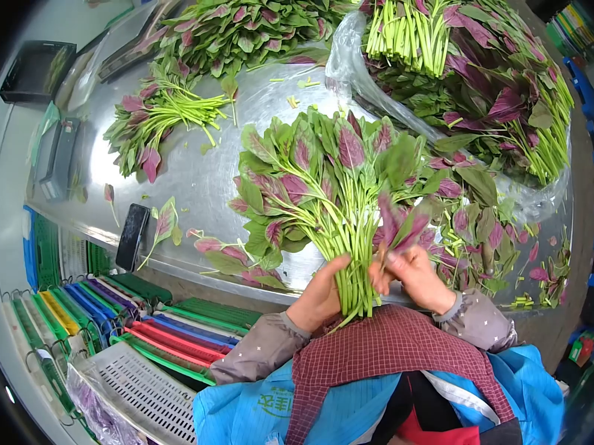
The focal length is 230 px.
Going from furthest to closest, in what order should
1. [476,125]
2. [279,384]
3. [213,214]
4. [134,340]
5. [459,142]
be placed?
[134,340], [213,214], [459,142], [476,125], [279,384]

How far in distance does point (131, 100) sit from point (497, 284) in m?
0.993

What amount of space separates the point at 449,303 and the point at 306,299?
0.202m

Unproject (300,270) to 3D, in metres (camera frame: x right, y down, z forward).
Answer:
(0.006, 0.094, 0.436)

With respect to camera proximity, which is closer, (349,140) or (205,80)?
(349,140)

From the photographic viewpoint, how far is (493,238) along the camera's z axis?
34.4 centimetres

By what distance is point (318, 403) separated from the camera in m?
0.166

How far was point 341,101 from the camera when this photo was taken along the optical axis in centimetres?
40.9

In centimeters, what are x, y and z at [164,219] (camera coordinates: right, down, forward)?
(-30.7, -0.8, 46.2)

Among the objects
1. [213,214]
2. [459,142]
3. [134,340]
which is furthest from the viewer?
[134,340]

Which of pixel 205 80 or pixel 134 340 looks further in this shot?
pixel 134 340

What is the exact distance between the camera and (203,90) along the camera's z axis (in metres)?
0.468

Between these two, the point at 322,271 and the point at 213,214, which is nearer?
the point at 322,271

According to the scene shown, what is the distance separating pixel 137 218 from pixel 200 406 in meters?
0.446

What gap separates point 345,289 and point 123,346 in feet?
2.792

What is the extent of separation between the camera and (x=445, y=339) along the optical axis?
0.688ft

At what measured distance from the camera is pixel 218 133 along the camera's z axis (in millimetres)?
453

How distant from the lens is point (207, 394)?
227mm

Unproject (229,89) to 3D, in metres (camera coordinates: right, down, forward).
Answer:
(-0.156, -0.303, 0.440)

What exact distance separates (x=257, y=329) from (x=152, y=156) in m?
0.458

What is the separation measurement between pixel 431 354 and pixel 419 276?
96 mm

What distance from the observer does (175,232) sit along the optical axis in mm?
470

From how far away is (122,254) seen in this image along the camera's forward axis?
451mm
